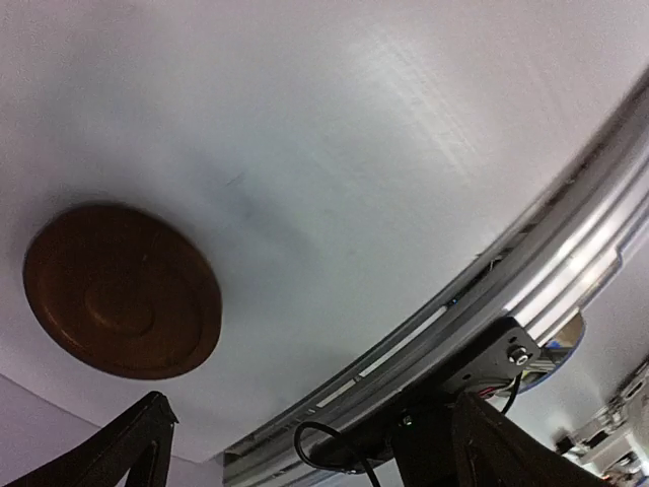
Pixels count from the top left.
**Question:** Between point 256,255 and point 72,83, what's the distance, in metres? Round it. Leave out the unit.
**Answer:** 0.11

**Question:** Between point 234,337 and point 519,225, what's the distance, in metres? Round it. Leave out the unit.
**Answer:** 0.17

**Question:** Between point 409,471 and point 384,246, what's the distance, in metres? Round it. Leave out the unit.
**Answer:** 0.15

**Question:** At what distance from the camera does point 72,83 appear, in metres? Round it. Leave out the unit.
**Answer:** 0.10

